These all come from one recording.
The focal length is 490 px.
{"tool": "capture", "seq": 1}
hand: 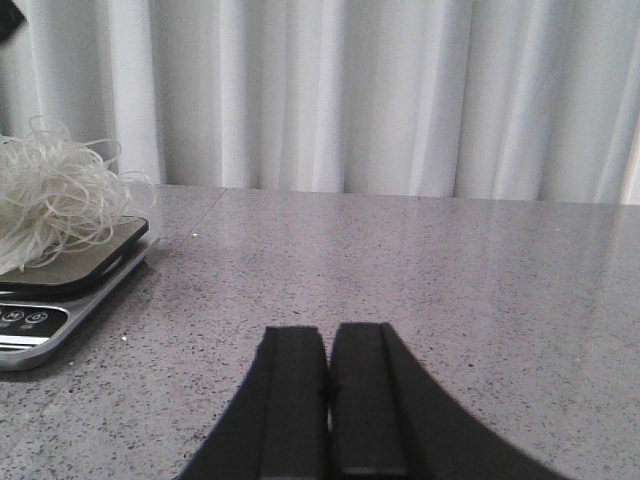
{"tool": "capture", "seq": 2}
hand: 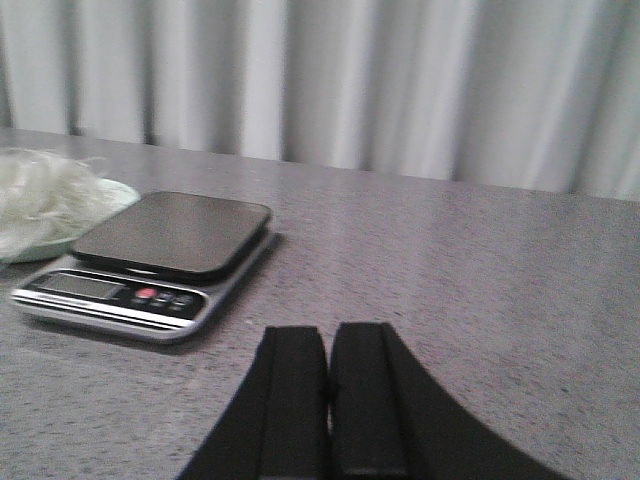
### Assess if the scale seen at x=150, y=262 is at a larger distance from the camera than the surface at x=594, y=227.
nope

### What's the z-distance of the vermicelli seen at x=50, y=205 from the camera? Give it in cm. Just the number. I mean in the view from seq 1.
34.6

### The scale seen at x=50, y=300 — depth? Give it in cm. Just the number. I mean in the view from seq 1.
32.4

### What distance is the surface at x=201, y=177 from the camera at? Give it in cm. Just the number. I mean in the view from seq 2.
66.5

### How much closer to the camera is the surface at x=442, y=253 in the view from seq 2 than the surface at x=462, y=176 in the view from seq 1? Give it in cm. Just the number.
22.7

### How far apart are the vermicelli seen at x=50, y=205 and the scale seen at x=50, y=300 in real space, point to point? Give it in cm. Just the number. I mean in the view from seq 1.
6.8

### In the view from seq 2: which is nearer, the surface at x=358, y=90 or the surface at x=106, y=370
surface at x=106, y=370

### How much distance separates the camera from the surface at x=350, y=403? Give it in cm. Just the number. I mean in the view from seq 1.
8.2

